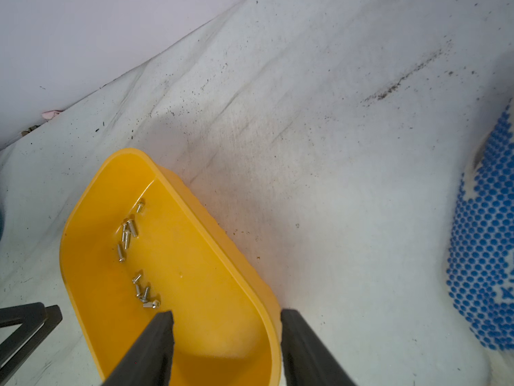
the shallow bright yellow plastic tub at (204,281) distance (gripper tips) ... 16.5 cm
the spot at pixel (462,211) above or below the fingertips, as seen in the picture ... above
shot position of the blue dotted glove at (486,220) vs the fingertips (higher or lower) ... higher
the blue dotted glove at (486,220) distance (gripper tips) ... 17.3 cm
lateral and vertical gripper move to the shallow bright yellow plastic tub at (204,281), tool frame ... left 2.3 cm, down 10.6 cm
